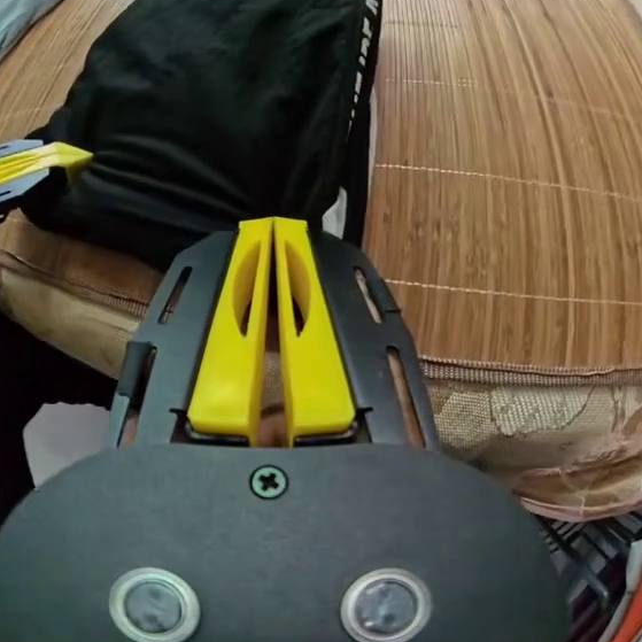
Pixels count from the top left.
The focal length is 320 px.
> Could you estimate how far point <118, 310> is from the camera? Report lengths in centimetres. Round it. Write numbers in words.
nineteen centimetres
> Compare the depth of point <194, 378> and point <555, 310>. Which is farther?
point <555, 310>
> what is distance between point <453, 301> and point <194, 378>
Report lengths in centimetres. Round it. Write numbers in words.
fourteen centimetres
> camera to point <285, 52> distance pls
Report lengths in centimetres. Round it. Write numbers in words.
fifteen centimetres
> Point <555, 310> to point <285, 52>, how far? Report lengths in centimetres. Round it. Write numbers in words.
twenty-two centimetres
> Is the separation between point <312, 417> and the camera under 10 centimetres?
yes
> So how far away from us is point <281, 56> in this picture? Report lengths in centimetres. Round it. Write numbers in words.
fifteen centimetres
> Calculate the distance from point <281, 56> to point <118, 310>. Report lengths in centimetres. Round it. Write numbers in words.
twenty centimetres
